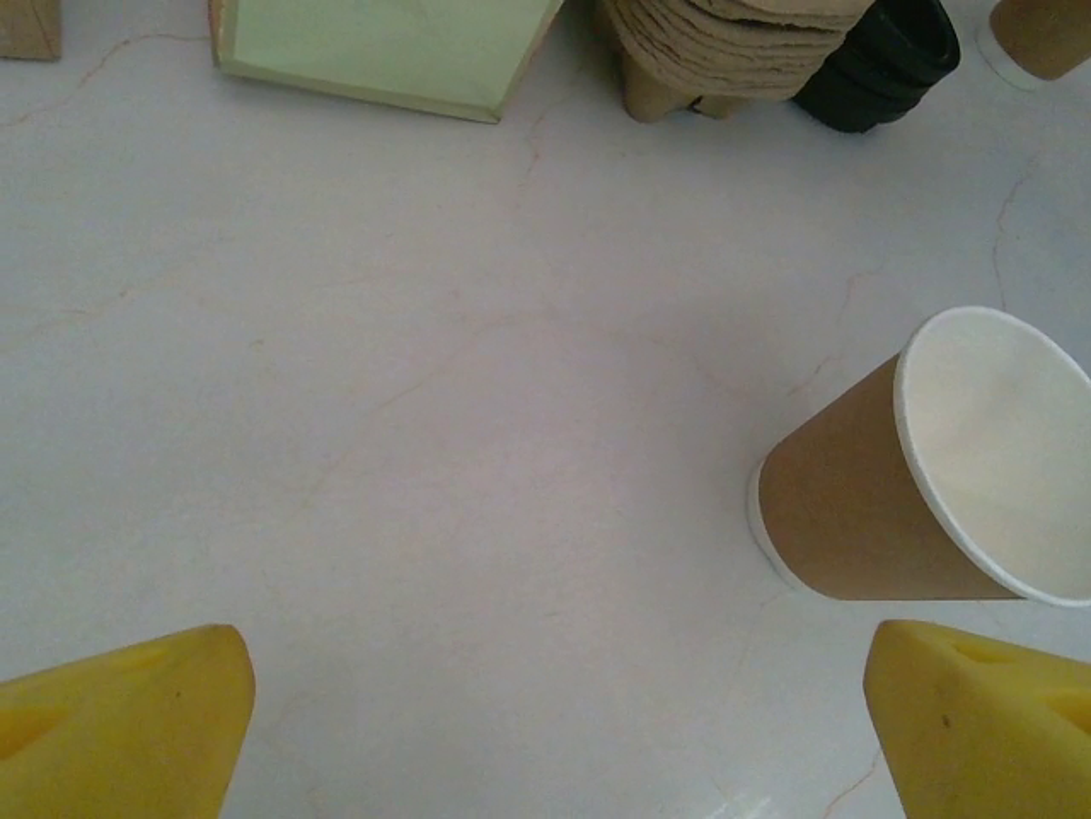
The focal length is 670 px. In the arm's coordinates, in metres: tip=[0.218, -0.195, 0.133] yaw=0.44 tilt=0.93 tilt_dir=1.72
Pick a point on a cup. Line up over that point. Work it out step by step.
Cup: at (952, 473)
Where the gripper would land: (414, 689)
Error right in the image ≈ 0.181 m
Error up in the image ≈ 0.070 m
Image right, in the arm's axes = (cos(yaw), sin(yaw)) = (cos(0.44), sin(0.44)) = (0.905, 0.426)
Image up, in the arm's axes = (-sin(yaw), cos(yaw)) = (-0.426, 0.905)
Move = error right * image right + error up * image up = 0.181 * (0.905, 0.426) + 0.070 * (-0.426, 0.905) = (0.134, 0.140) m
New position = tip + move = (0.218, -0.195) + (0.134, 0.140) = (0.352, -0.055) m
Length of the move = sqrt(0.134^2 + 0.140^2) = 0.194 m
Lined up already (within 0.02 m)? 0.194 >= 0.02, so no
